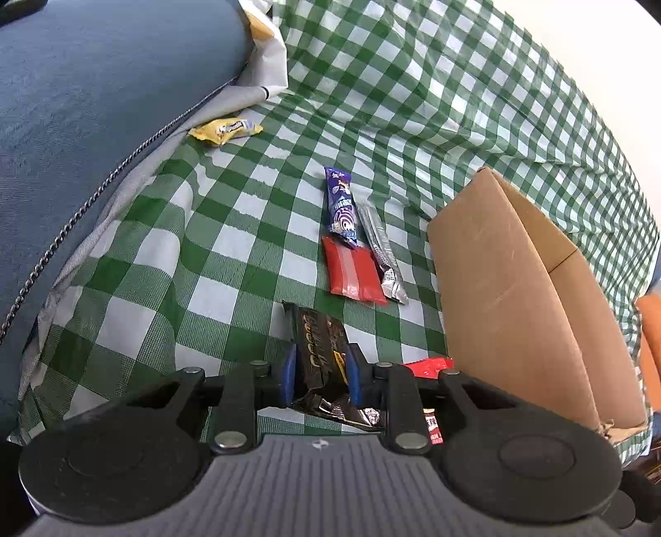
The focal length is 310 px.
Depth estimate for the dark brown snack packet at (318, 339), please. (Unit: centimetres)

about 15.6 cm

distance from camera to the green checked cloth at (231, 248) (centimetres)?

about 24.4 cm

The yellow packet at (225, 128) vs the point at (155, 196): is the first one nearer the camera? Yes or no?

no

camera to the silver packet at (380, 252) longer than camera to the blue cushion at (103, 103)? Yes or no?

yes

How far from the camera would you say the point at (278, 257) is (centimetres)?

about 26.2 cm

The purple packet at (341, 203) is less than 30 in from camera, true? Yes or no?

yes

